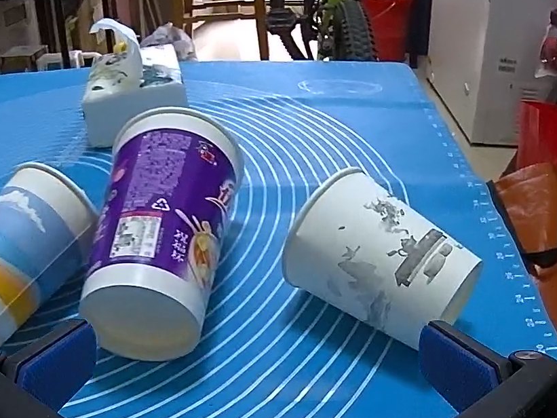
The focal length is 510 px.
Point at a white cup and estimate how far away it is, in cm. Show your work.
Location: (375, 254)
Edge pixels: (343, 311), (417, 212)
Apparent size = √((417 - 343)² + (311 - 212)²) = 124 px
Actual size ≈ 5.7 cm
Depth = focal length × actual size / apparent size = 510 × 5.7 / 124 = 23.4 cm
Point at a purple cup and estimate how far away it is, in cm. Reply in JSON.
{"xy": [165, 233], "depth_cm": 21.8}
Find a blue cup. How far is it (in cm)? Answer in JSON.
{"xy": [24, 246], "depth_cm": 22.7}
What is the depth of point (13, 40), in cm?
96.3
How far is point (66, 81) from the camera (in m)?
0.594
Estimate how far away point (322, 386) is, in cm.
21.4
